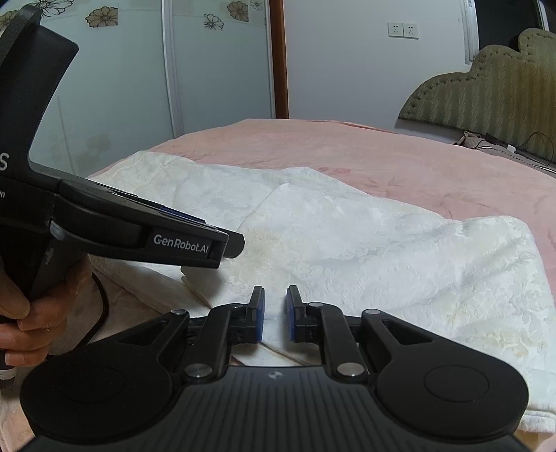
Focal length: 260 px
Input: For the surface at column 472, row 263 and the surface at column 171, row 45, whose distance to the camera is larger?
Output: The surface at column 171, row 45 is further away.
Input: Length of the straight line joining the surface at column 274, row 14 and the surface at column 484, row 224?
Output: Estimated: 1780 mm.
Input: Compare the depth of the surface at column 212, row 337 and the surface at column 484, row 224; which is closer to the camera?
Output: Should be the surface at column 212, row 337.
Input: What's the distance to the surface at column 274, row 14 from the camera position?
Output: 1232 mm or so.
